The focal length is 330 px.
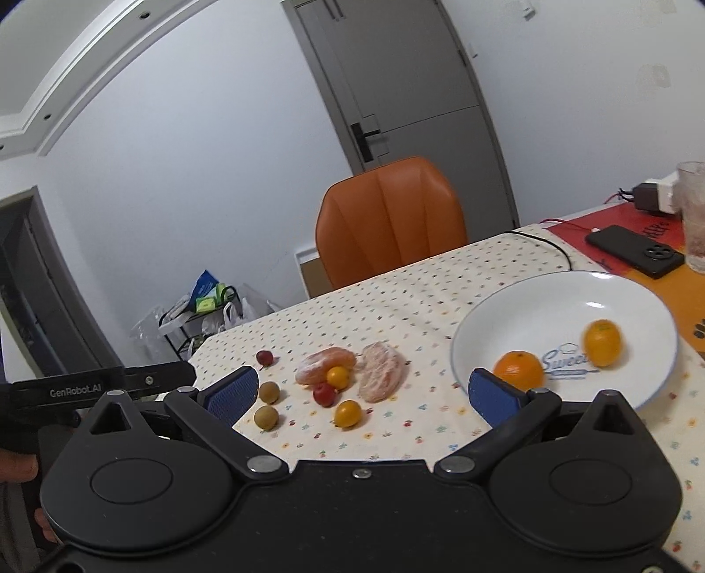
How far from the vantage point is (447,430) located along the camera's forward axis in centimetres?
24.7

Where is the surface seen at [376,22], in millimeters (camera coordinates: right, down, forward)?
(80, -1557, 1438)

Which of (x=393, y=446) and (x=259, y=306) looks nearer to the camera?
(x=393, y=446)

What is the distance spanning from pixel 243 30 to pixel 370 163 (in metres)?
1.220

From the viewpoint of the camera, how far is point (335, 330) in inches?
19.00

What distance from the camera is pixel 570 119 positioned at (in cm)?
89.4

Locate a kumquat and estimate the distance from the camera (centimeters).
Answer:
(602,343), 21.2 centimeters

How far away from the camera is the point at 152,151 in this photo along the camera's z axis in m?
1.751

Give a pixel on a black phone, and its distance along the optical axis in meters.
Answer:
[635,250], 0.331 meters

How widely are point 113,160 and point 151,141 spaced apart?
40.3 centimetres

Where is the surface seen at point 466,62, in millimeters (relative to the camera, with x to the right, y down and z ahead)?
(606, -1326, 1510)

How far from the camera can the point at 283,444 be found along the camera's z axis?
11.81 inches

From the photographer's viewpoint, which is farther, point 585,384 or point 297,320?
point 297,320

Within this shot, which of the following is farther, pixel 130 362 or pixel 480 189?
pixel 130 362

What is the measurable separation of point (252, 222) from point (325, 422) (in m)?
1.862

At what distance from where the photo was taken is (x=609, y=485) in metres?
0.040

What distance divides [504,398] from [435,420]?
18.3cm

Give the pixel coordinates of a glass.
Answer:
[694, 215]

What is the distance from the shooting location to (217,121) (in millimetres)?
1700

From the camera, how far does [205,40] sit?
1.462m

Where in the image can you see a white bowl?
(616, 290)
